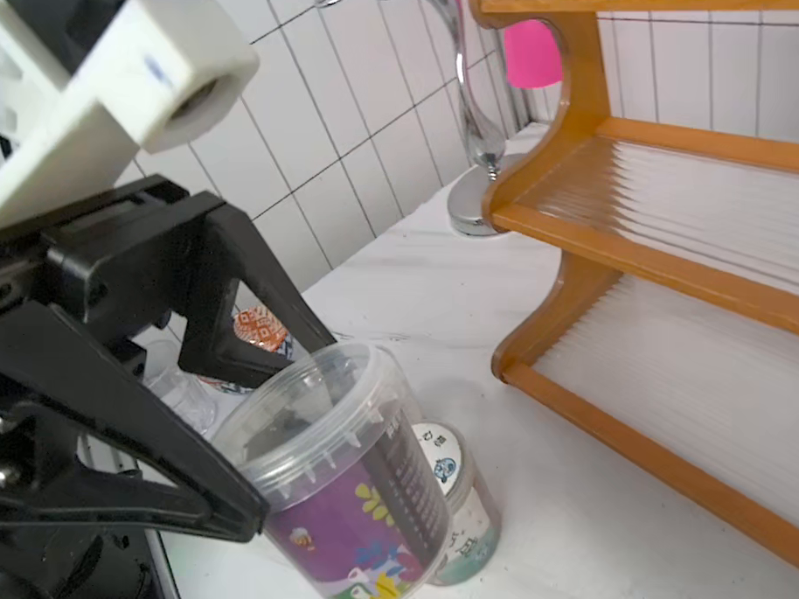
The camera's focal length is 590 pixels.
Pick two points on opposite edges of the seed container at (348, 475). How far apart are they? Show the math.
Real span ~ 7.5 cm
Edges: (285, 370), (412, 591)
Span in pixels = sqrt((412 - 285)**2 + (591 - 370)**2) = 255 px
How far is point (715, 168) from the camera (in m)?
0.417
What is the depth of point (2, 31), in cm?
13.8
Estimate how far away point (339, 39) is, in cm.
76.1
